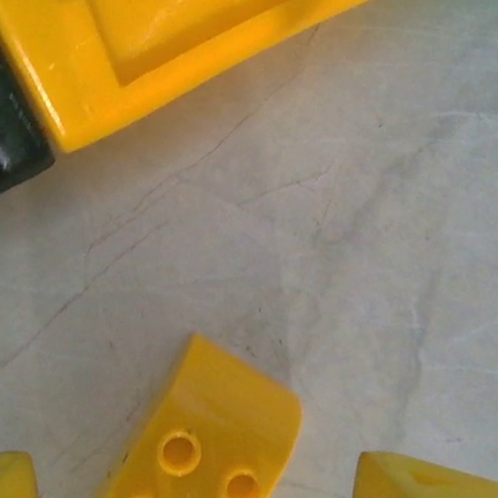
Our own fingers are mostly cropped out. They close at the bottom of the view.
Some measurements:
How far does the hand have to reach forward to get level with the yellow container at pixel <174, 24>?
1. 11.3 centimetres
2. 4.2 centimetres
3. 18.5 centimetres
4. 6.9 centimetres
2
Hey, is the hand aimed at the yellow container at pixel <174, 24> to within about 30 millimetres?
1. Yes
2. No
2
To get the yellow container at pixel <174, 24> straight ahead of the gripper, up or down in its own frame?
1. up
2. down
1
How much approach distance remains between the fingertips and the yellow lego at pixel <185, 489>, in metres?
0.014 metres
